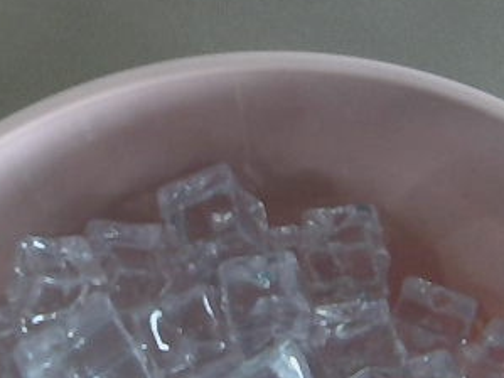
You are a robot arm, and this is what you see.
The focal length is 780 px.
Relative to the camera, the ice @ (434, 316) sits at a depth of 7.6 in.
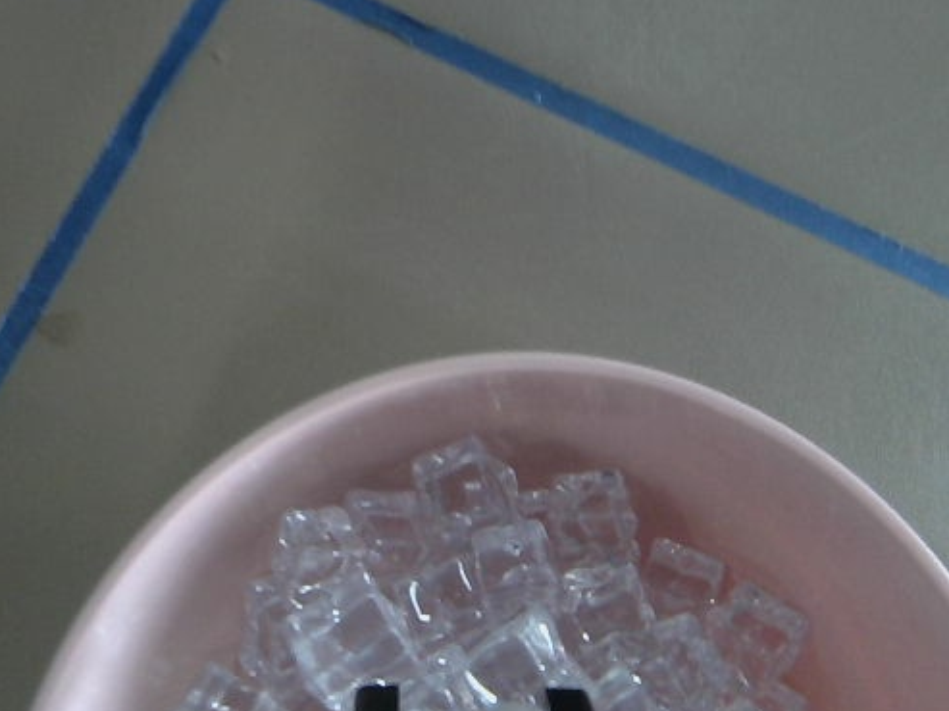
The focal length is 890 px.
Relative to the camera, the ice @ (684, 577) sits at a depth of 9.0 in.
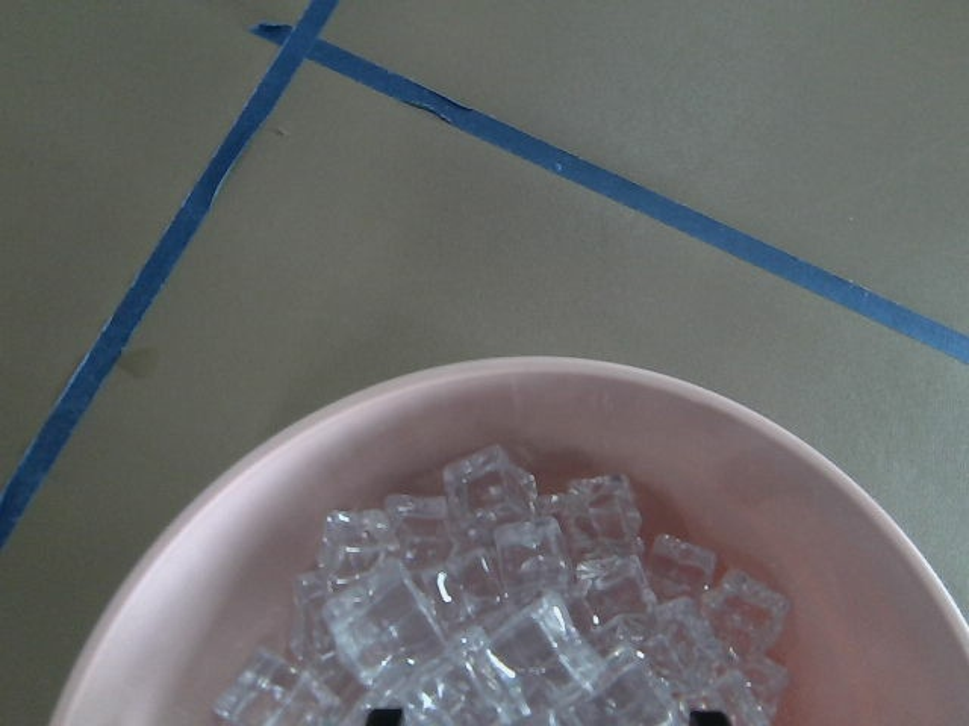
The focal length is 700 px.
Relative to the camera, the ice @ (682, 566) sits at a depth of 8.1 in.
